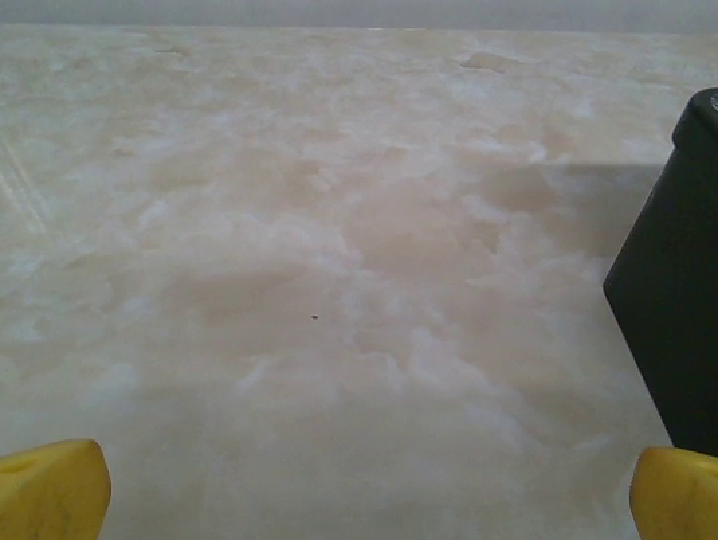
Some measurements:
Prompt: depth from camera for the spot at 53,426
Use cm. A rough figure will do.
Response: 17 cm.

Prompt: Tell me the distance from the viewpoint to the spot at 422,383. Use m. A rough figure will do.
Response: The spot at 422,383 sits about 0.19 m away.

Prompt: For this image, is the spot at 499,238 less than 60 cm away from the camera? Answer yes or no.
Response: yes

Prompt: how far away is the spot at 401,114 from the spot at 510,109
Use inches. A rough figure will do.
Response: It's about 3 in.

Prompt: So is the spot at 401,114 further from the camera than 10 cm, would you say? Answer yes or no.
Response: yes

